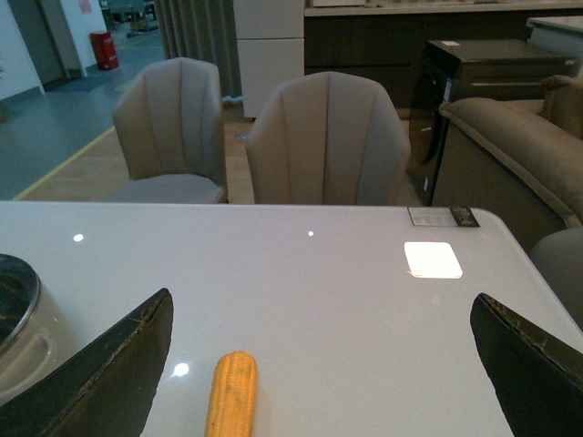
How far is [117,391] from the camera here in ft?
0.240

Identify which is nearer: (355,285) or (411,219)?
(355,285)

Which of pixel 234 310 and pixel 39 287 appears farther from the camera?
pixel 234 310

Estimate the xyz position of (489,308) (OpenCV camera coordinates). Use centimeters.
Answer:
(5.1, 2.2, 9.2)

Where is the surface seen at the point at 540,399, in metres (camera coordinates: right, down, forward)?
(0.053, 0.037, 0.076)

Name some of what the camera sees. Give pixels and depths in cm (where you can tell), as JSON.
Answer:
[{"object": "sofa", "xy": [510, 146]}, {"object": "corn", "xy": [231, 398], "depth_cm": 38.1}]

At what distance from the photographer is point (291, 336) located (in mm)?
525

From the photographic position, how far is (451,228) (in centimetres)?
76.3

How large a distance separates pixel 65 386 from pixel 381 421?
0.433 m

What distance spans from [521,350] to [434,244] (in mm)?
678

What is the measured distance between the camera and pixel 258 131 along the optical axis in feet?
3.241

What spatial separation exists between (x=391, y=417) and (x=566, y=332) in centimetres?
31.4

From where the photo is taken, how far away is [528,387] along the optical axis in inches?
3.10

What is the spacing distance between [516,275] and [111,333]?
2.348ft

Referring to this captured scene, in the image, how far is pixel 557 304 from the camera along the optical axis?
57.8 centimetres

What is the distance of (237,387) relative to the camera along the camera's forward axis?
1.286 feet

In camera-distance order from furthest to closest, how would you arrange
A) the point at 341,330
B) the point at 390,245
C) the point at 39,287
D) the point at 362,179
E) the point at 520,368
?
the point at 362,179, the point at 390,245, the point at 341,330, the point at 39,287, the point at 520,368

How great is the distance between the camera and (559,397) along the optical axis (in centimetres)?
7.1
